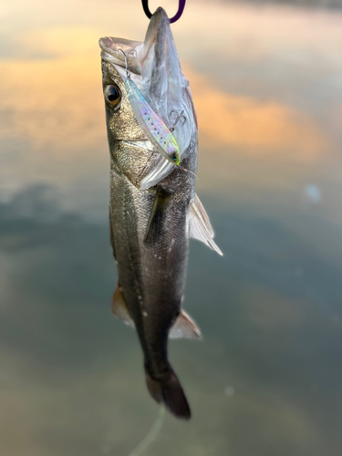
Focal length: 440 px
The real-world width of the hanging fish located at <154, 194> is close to 7.4 cm.
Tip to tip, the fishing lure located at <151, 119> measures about 9.5 cm.
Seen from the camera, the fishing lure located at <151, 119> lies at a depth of 32.6 cm.
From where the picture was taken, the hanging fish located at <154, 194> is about 38.0 cm away.
